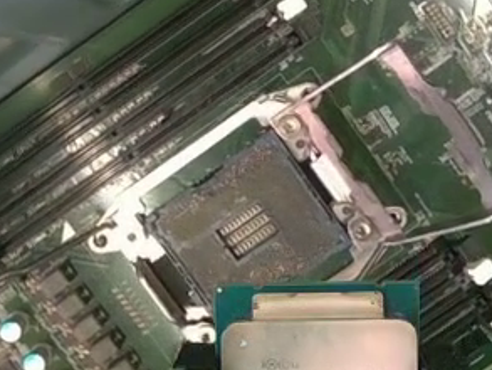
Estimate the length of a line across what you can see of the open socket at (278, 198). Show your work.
True size ≈ 13.3 cm
Edge pixels: (133, 258), (466, 122)
Apparent size = √((466 − 133)² + (258 − 122)²) = 360 px
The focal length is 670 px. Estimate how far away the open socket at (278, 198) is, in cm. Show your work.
Distance = focal length × true size ÷ apparent size = 670 × 13.3 ÷ 360 = 24.8 cm
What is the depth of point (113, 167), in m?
0.247
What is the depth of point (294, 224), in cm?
24.7
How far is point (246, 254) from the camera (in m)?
0.248
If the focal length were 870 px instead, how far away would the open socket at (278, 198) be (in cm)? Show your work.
Distance = focal length × true size ÷ apparent size = 870 × 13.3 ÷ 360 = 32.1 cm
